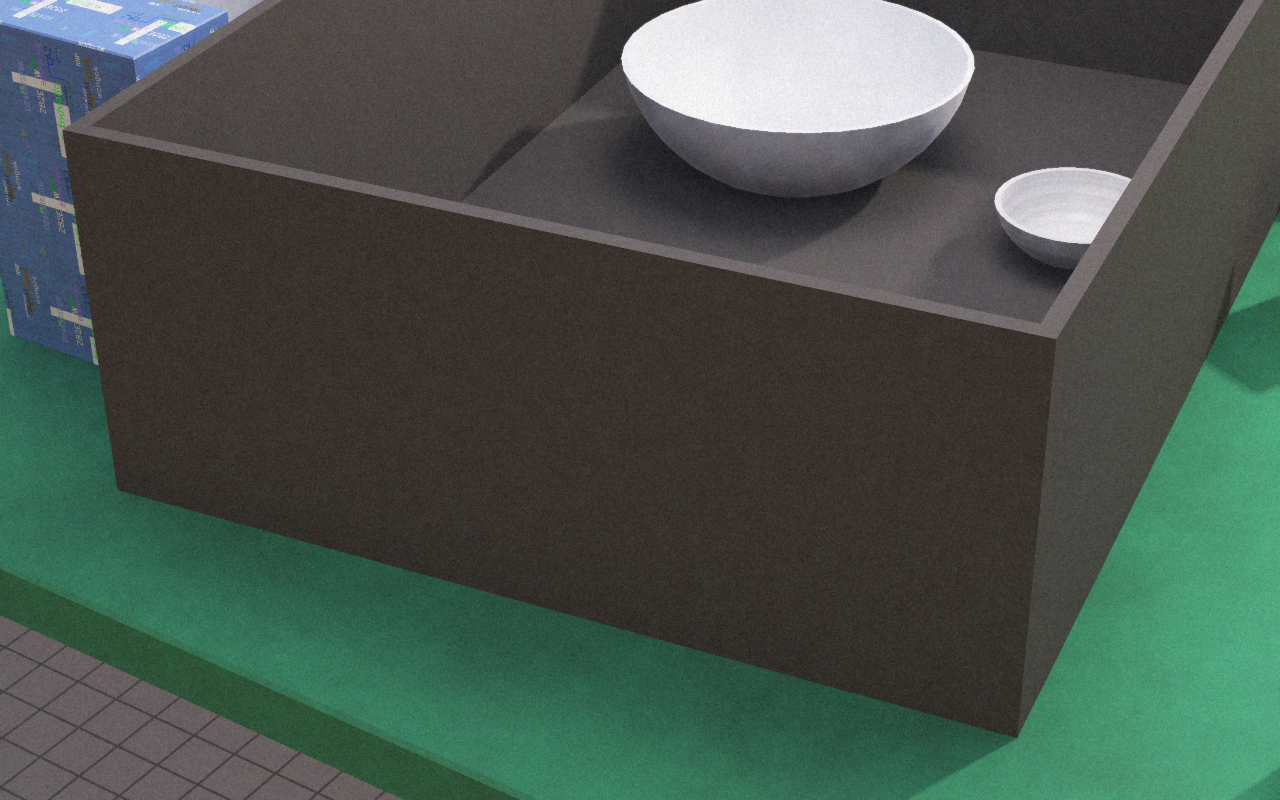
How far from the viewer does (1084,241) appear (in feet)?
3.681

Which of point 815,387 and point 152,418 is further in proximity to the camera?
point 152,418

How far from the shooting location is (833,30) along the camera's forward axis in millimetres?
1302

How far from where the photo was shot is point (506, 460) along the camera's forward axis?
2.944ft

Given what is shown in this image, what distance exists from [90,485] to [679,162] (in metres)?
0.399

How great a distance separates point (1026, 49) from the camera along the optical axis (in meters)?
1.372

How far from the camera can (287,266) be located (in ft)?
2.941

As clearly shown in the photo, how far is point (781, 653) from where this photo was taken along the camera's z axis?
886mm

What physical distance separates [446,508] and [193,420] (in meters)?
0.119

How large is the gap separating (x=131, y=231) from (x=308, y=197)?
9.1 centimetres

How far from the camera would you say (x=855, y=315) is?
79.6cm

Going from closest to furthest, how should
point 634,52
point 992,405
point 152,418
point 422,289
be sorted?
point 992,405 → point 422,289 → point 152,418 → point 634,52

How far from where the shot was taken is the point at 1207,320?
106.4cm

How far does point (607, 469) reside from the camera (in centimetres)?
87.8

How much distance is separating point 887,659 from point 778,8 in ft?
1.772

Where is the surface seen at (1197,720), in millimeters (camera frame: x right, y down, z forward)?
(207, 119, 865)

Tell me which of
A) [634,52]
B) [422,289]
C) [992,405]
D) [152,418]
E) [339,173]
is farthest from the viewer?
[634,52]

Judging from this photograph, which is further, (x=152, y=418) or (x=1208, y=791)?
(x=152, y=418)

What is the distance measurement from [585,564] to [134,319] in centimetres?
21.2

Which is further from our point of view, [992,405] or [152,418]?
[152,418]

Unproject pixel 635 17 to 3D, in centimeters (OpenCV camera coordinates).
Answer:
(-0.3, -22.6, 138.0)

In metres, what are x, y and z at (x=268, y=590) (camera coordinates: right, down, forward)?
(-0.150, 0.077, 0.939)

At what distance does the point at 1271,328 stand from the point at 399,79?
17.15 inches
